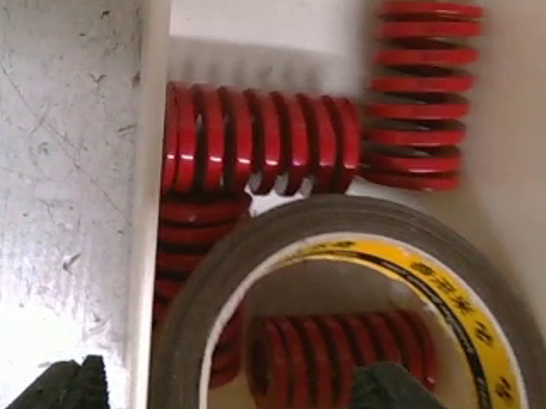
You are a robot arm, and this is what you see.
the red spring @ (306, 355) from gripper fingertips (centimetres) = 10.0
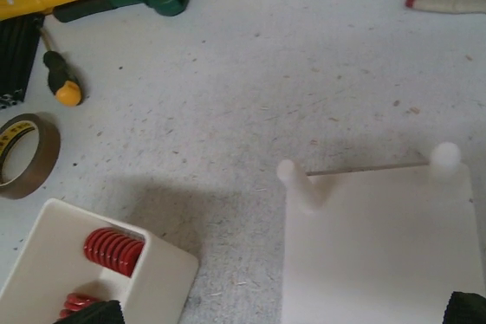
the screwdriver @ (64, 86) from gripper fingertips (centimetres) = 38.6
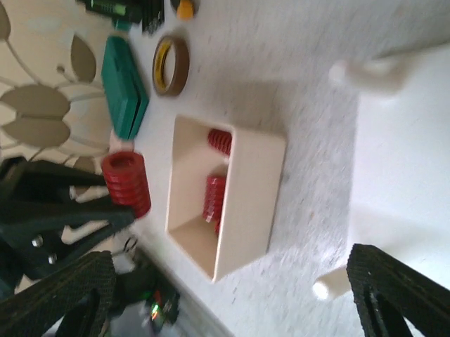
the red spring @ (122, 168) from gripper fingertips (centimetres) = 11.3
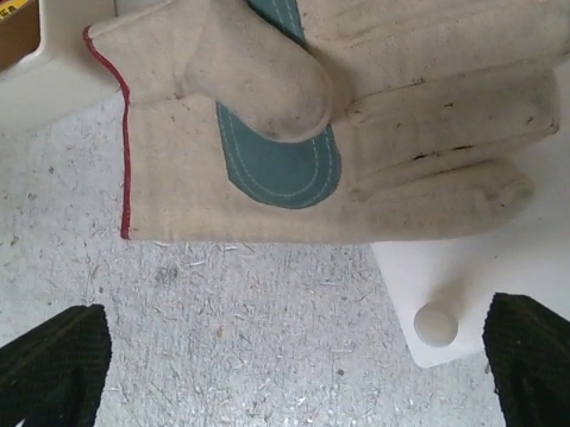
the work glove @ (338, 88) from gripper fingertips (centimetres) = 10.9
